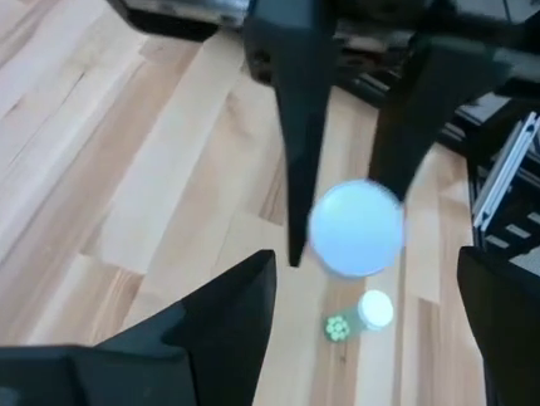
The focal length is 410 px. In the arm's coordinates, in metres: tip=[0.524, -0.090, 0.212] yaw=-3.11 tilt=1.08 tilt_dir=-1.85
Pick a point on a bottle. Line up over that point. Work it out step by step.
Bottle: at (369, 316)
Where the gripper would land: (365, 266)
Gap right in the picture: about 0.106 m
Gap up in the picture: about 0.053 m, after correcting for the viewing angle (in raw pixels, the point is below the landing spot)
Picture right, in the arm's axes = (cos(yaw), sin(yaw)) = (cos(-3.11), sin(-3.11)) = (-1.000, -0.032)
Picture up, in the arm's axes = (-sin(yaw), cos(yaw)) = (0.032, -1.000)
Move = gap right * picture right + gap up * picture up = 0.106 * (-1.000, -0.032) + 0.053 * (0.032, -1.000) = (-0.104, -0.056) m
New position = tip + move = (0.524, -0.090) + (-0.104, -0.056) = (0.420, -0.146) m
Distance to move = sqrt((-0.104)^2 + (-0.056)^2) = 0.118 m
Lined up to begin with (within 0.02 m)? 0.118 >= 0.02, so no
